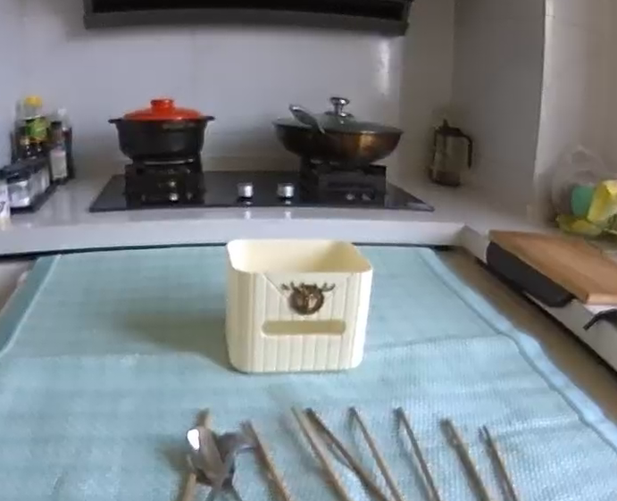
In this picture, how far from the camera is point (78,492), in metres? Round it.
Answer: roughly 0.39 m
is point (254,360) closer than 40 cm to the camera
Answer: no
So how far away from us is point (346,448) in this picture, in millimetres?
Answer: roughly 481 mm
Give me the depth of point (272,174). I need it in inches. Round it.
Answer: roughly 56 in
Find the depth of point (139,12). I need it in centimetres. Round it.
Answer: roughly 131 cm
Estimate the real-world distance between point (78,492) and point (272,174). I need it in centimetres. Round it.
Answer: roughly 111 cm
